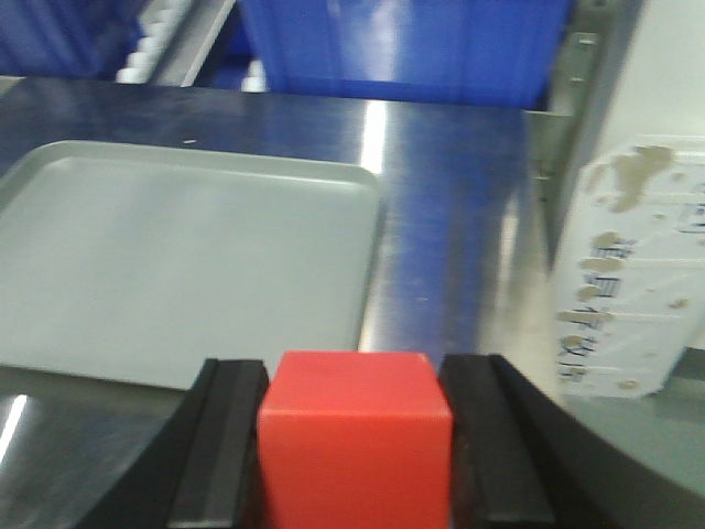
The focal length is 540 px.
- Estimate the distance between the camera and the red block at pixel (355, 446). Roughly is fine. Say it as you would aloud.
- Nine centimetres
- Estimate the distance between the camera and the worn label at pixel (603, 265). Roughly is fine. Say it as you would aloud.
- Ninety-four centimetres
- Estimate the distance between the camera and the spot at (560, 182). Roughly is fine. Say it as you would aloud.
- Seventy-nine centimetres
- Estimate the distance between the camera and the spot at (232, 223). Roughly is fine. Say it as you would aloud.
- Forty-five centimetres
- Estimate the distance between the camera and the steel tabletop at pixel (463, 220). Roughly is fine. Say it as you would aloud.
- Forty-five centimetres
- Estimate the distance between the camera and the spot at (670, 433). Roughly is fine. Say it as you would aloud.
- One hundred thirteen centimetres
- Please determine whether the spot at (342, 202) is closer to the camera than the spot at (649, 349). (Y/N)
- Y
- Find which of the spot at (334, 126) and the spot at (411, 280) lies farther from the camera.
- The spot at (334, 126)
